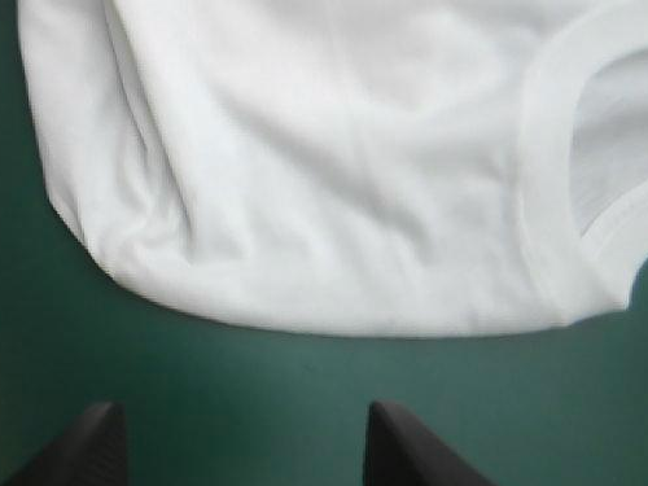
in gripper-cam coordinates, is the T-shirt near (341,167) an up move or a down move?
Move up in the image.

